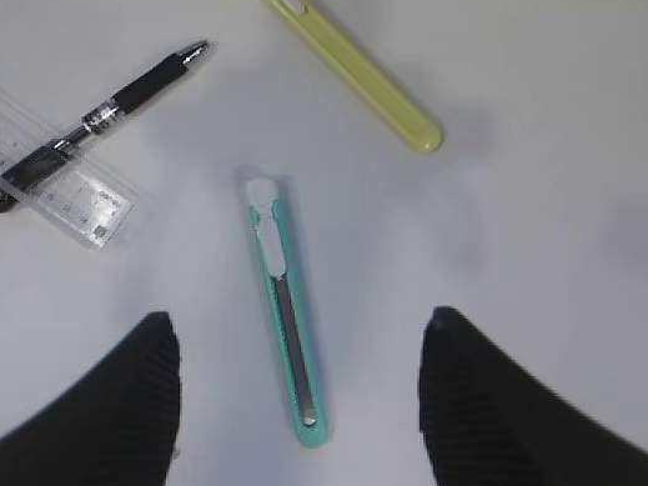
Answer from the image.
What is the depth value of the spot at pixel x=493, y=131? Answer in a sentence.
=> The spot at pixel x=493, y=131 lies at roughly 29.7 centimeters from the camera.
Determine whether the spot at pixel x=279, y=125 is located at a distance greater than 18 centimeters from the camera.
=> yes
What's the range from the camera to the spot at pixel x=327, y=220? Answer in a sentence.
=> The spot at pixel x=327, y=220 sits 30.1 centimeters from the camera.
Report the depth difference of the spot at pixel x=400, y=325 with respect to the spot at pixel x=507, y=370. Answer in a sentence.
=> Behind the spot at pixel x=507, y=370, at a greater camera distance, sits the spot at pixel x=400, y=325, by 20.2 centimeters.
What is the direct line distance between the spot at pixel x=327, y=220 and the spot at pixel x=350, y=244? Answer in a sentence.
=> A string stretched from the spot at pixel x=327, y=220 to the spot at pixel x=350, y=244 would measure 1.6 centimeters.
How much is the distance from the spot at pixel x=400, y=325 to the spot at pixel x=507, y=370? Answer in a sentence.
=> Going straight from the spot at pixel x=400, y=325 to the spot at pixel x=507, y=370 covers 20.4 centimeters.
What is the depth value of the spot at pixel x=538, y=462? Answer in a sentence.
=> The spot at pixel x=538, y=462 lies at roughly 7.2 centimeters from the camera.
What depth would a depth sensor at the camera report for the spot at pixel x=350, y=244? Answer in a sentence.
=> The scene depth at the spot at pixel x=350, y=244 is 30.0 centimeters.
